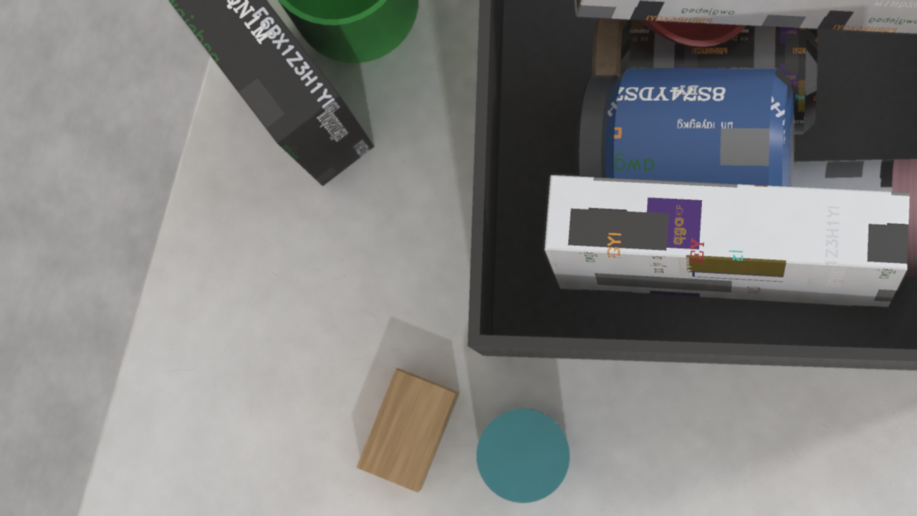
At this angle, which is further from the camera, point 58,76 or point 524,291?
point 58,76

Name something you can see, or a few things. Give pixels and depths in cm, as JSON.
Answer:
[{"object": "box", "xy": [728, 240], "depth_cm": 79.2}]

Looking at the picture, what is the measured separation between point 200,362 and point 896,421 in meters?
0.41

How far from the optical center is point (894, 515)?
1026mm

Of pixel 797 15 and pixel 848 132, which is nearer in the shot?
pixel 797 15

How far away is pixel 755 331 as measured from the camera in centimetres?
103.5

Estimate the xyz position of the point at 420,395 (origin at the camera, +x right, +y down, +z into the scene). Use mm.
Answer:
(-22, 79, 1012)

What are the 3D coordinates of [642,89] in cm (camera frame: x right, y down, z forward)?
(9.2, -8.3, 87.7)

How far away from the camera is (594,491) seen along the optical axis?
3.396 feet

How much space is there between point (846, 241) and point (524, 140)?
0.30m

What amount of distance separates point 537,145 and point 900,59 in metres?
0.22

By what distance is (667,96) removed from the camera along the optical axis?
0.87 metres

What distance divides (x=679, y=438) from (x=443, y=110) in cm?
24.0

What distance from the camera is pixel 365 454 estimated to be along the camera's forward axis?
101.1 centimetres

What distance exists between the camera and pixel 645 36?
0.94 metres

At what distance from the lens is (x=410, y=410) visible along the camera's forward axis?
1011mm

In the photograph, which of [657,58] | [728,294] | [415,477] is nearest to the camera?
[728,294]

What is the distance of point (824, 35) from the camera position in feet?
3.43
